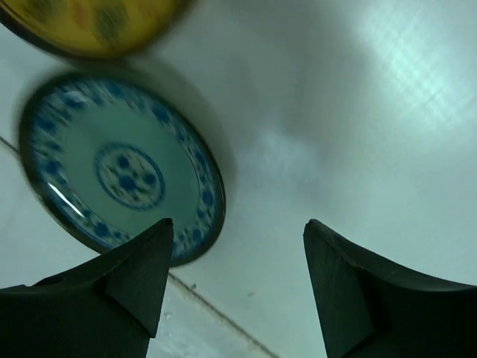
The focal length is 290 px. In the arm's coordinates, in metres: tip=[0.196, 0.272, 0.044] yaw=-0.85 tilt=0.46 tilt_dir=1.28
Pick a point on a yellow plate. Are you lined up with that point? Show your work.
Yellow plate: pixel (89, 22)
Going straight down, the gripper lands at: (256, 185)
Error right in the image ≈ -0.092 m
Error up in the image ≈ 0.093 m
Image right, in the arm's axes = (cos(yaw), sin(yaw)) = (cos(-0.85), sin(-0.85)) = (0.660, -0.751)
Image up, in the arm's axes = (-sin(yaw), cos(yaw)) = (0.751, 0.660)
Move = error right × image right + error up × image up = -0.092 × (0.660, -0.751) + 0.093 × (0.751, 0.660) = (0.009, 0.130) m
Target = tip + move = (0.196, 0.272) + (0.009, 0.130) = (0.205, 0.402) m
Length of the move = √(0.009² + 0.130²) = 0.130 m
Lined up (within 0.02 m)? 0.130 ≥ 0.02, so no
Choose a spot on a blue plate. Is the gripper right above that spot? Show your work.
Blue plate: pixel (119, 168)
Going straight down, the gripper lands at: (256, 185)
Error right in the image ≈ -0.097 m
Error up in the image ≈ 0.004 m
Image right, in the arm's axes = (cos(yaw), sin(yaw)) = (cos(-0.85), sin(-0.85)) = (0.660, -0.751)
Image up, in the arm's axes = (-sin(yaw), cos(yaw)) = (0.751, 0.660)
Move = error right × image right + error up × image up = -0.097 × (0.660, -0.751) + 0.004 × (0.751, 0.660) = (-0.061, 0.075) m
Target = tip + move = (0.196, 0.272) + (-0.061, 0.075) = (0.135, 0.347) m
Length of the move = √((-0.061)² + 0.075²) = 0.097 m
Lined up (within 0.02 m)? 0.097 ≥ 0.02, so no
